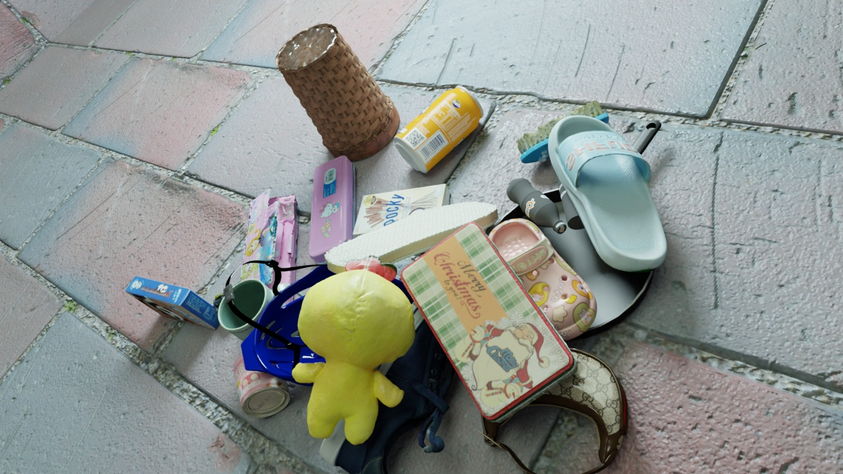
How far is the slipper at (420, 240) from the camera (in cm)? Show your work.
Edge pixels: (328, 266), (494, 205)
Actual size across the line of sight ≈ 23.9 cm
Size in pixels = √((494 − 328)² + (266 − 205)²) = 177 px
Focal length ≈ 600 px
Distance = focal length × actual size / size in pixels = 600 × 23.9 / 177 = 81.0 cm
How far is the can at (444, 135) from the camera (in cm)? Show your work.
Edge pixels: (404, 160), (475, 97)
Actual size across the line of sight ≈ 15.6 cm
Size in pixels = √((475 − 404)² + (160 − 97)²) = 95 px
Distance = focal length × actual size / size in pixels = 600 × 15.6 / 95 = 98.5 cm
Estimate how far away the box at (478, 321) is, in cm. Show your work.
Edge pixels: (429, 249), (536, 397)
Actual size across the line of sight ≈ 20.2 cm
Size in pixels = √((536 − 429)² + (397 − 249)²) = 183 px
Distance = focal length × actual size / size in pixels = 600 × 20.2 / 183 = 66.2 cm
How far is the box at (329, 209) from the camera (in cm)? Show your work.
Edge pixels: (329, 161), (323, 261)
Actual size across the line of sight ≈ 17.1 cm
Size in pixels = √((329 − 323)² + (261 − 161)²) = 100 px
Distance = focal length × actual size / size in pixels = 600 × 17.1 / 100 = 102.6 cm
